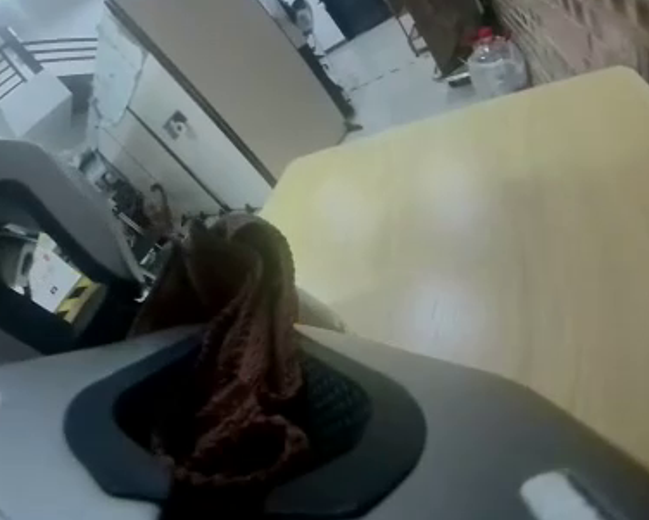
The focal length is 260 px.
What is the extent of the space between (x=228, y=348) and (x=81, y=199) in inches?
3.36

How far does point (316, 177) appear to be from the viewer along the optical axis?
1.485 feet

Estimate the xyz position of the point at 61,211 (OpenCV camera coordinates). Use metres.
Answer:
(-0.104, -0.014, 0.070)

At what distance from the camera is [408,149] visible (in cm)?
36.1

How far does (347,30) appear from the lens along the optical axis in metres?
3.627

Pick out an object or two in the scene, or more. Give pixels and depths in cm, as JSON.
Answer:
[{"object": "bunched brown cloth", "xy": [247, 317], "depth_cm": 8.6}]

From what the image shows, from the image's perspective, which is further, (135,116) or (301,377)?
(135,116)

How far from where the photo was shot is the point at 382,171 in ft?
1.201

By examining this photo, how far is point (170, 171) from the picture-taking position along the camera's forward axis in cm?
212.2

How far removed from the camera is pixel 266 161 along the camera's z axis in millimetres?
1582

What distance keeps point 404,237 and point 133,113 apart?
2.273 metres

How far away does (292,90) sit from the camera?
159.9 cm

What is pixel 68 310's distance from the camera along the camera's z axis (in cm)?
97.1

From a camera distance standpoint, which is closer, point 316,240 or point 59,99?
point 316,240

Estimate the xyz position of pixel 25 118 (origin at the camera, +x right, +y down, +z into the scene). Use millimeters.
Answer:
(-3888, -1671, 1626)

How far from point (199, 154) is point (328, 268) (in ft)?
5.931

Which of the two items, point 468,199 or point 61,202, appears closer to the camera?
point 61,202

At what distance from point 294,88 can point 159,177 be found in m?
1.801
